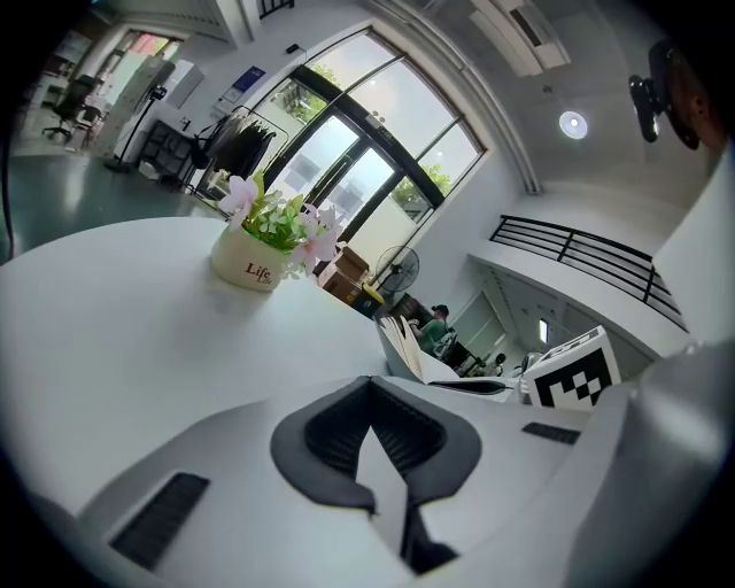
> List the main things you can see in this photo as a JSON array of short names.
["white table", "potted flowers", "gripper", "open book", "box with a black and white marker", "cardboard box", "fan", "clothes rack", "glass doors", "balcony railing", "ceiling light", "person in a green top"]
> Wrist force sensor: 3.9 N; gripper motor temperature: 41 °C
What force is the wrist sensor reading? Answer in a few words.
3.9 N
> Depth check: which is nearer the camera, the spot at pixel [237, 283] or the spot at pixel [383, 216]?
spot at pixel [237, 283]
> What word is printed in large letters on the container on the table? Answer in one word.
Life
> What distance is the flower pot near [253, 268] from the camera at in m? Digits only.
0.221
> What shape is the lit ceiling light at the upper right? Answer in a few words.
It is round.
